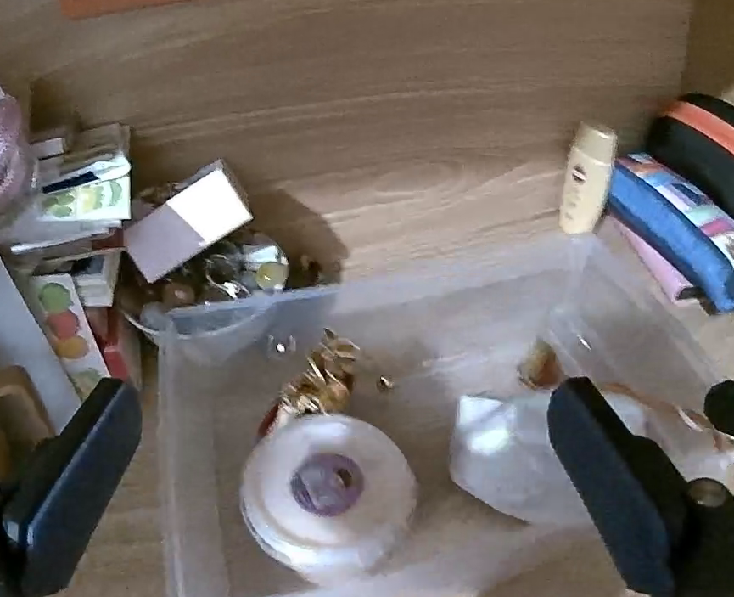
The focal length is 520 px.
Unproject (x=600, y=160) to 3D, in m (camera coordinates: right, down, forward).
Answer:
(0.189, -0.107, 0.381)

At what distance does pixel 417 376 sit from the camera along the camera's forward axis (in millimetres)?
323

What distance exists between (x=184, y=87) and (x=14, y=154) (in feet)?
0.403

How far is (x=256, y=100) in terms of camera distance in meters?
0.313

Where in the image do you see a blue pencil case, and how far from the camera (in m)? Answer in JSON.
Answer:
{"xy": [686, 233], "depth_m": 0.340}

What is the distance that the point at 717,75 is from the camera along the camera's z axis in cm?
37.4

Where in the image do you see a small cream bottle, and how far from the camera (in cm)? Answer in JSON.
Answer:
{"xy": [586, 187], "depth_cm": 40.2}

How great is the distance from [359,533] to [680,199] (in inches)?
13.71

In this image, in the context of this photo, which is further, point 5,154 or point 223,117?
point 223,117

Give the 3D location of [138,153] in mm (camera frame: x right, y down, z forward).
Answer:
(-148, -91, 305)

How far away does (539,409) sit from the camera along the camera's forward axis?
8.91 inches

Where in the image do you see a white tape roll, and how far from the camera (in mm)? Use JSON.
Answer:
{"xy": [327, 492], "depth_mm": 194}

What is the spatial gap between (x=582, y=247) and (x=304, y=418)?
7.92 inches

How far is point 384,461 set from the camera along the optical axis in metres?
0.205

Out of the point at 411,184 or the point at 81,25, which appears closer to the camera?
the point at 81,25

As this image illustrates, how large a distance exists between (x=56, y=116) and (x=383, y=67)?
21.9 centimetres

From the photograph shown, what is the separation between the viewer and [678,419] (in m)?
0.202

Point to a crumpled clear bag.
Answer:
(504, 467)

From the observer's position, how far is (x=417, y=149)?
0.377 metres

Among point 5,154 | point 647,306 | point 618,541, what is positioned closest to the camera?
point 618,541

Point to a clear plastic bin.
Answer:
[211, 573]

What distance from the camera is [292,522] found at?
184 mm
